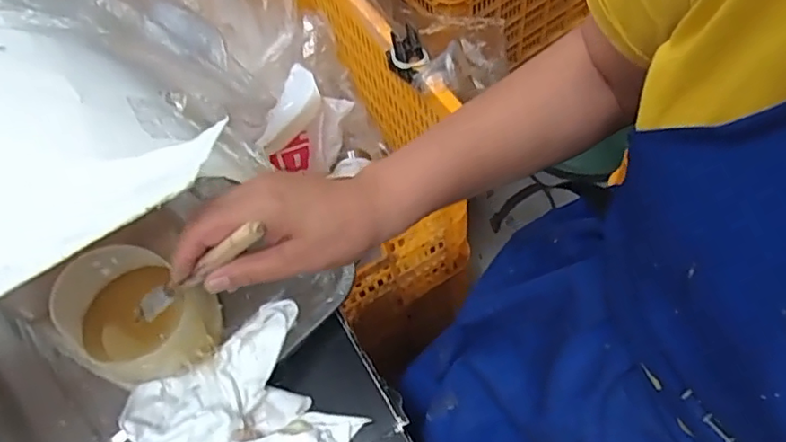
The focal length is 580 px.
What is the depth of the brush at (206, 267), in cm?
38.5
